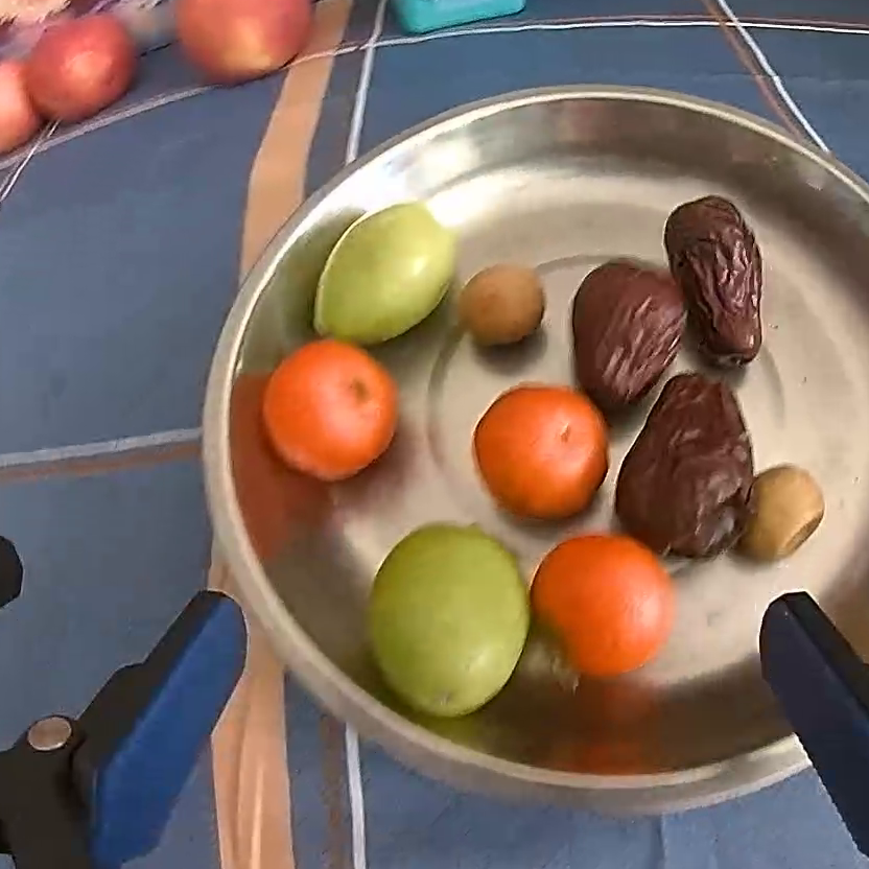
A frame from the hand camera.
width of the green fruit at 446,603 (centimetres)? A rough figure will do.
About 4 centimetres.
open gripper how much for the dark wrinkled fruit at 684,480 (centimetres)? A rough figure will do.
About 3 centimetres.
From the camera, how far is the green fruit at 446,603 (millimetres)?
About 131 millimetres.
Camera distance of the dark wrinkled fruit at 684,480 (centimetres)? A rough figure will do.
About 15 centimetres.
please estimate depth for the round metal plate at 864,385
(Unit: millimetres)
About 180 millimetres.
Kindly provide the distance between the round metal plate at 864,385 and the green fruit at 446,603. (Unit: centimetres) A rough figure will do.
About 14 centimetres.
